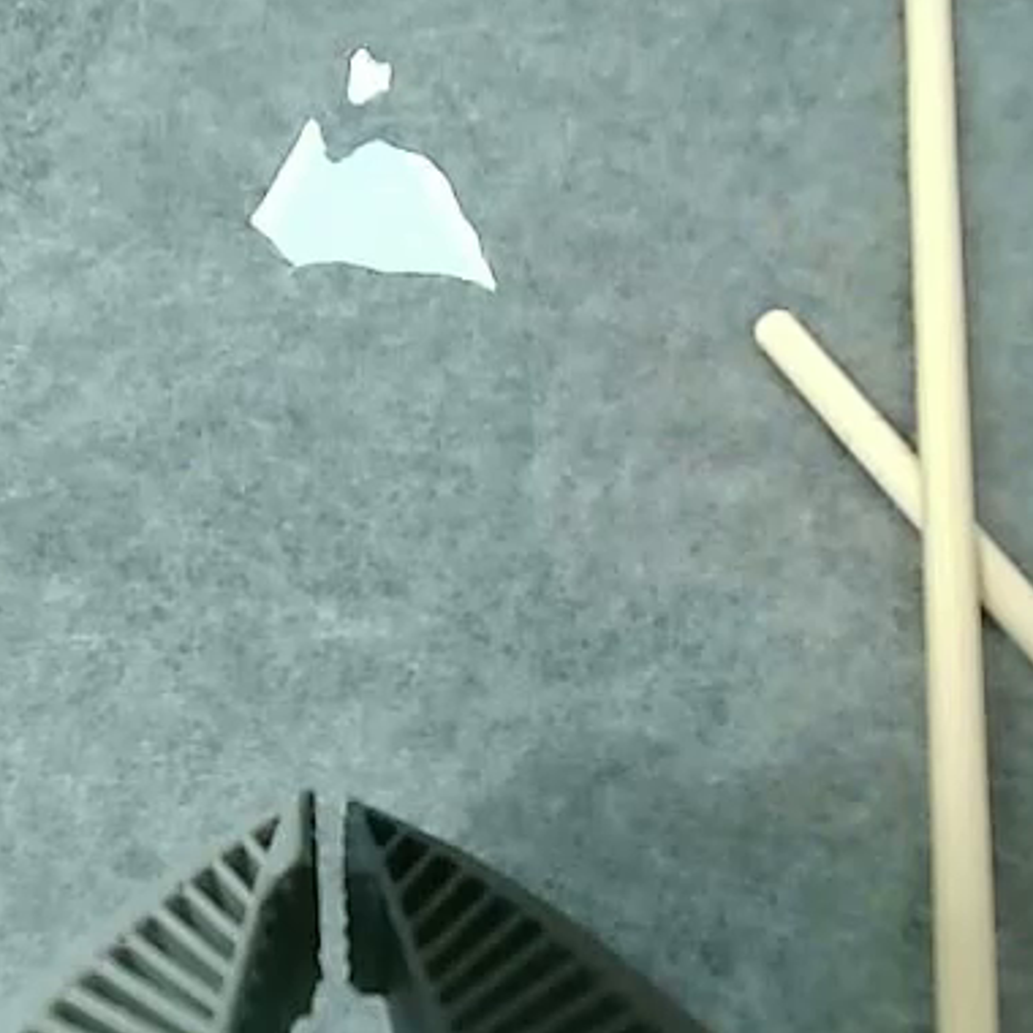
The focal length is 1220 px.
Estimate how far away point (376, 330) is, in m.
0.16
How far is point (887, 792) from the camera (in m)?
0.14
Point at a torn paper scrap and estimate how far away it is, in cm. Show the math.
Pixel: (379, 207)
Edge pixels: (370, 266), (386, 145)
Size in the image = √((386 - 370)² + (266 - 145)²) = 122 px
True size ≈ 1.7 cm
Depth = focal length · true size / size in the image = 1220 · 1.7 / 122 = 17.0 cm
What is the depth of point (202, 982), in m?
0.10
